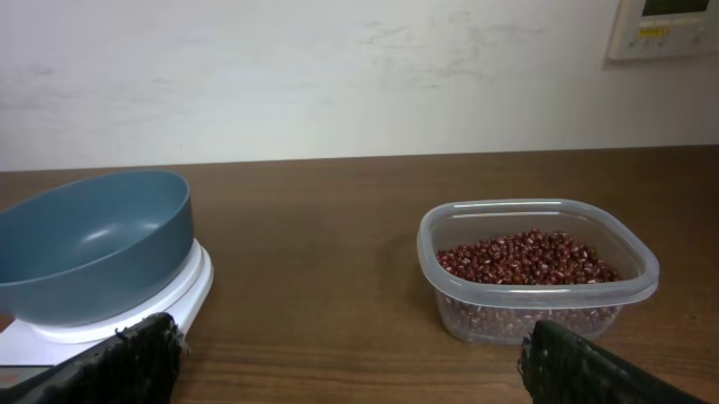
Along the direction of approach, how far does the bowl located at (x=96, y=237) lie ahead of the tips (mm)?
242 mm
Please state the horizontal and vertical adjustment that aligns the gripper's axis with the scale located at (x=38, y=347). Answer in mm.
248 mm left / 150 mm down
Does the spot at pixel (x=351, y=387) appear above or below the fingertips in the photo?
below
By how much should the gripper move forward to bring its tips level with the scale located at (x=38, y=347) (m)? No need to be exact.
0.14 m
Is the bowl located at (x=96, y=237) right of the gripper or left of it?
left
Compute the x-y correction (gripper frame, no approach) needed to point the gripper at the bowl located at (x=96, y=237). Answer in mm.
264 mm left / 113 mm down
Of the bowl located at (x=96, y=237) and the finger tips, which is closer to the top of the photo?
the bowl located at (x=96, y=237)
